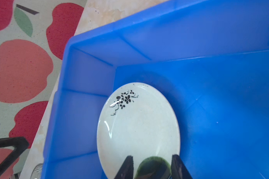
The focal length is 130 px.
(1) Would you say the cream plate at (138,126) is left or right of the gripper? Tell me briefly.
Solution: left
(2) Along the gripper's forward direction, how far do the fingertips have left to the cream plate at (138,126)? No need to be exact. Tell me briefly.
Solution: About 10 cm along the axis.
